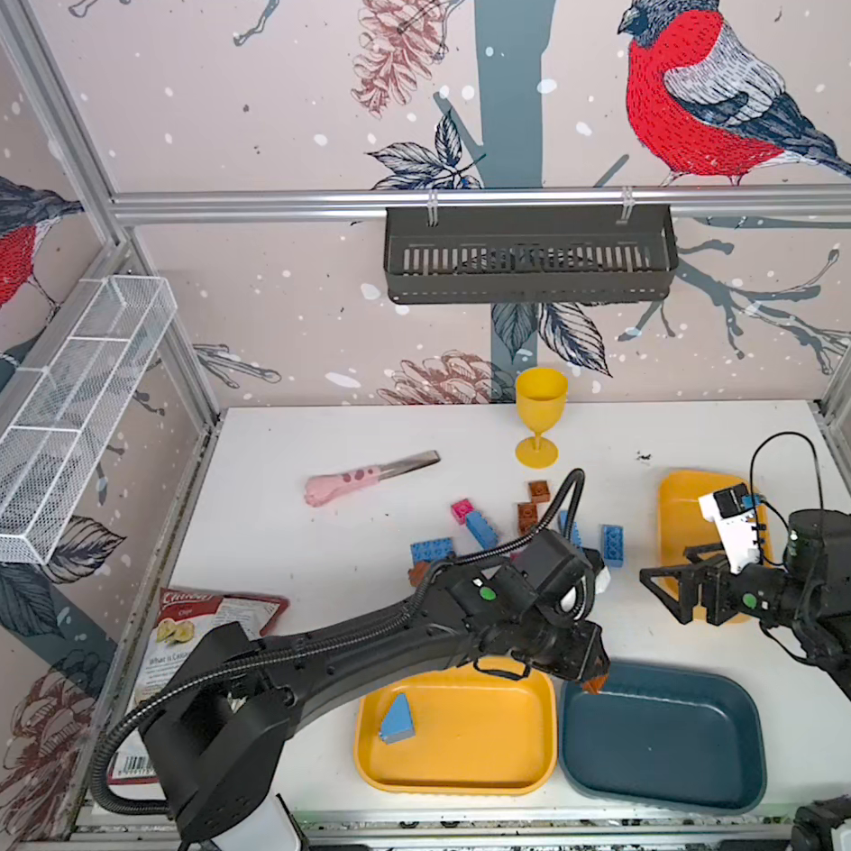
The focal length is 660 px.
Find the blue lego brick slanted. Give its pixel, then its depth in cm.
(398, 725), 84.4 cm
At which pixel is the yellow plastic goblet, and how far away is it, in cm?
(538, 452), 118.1 cm
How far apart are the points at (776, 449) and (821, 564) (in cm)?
61.4
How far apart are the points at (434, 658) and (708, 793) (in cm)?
45.8
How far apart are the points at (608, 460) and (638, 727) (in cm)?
47.9
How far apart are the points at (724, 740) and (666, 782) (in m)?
0.099
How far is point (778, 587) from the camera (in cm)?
68.0
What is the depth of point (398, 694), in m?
0.881
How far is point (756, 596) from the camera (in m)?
0.692
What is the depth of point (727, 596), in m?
0.716
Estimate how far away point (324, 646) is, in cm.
48.0
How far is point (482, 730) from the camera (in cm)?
85.5
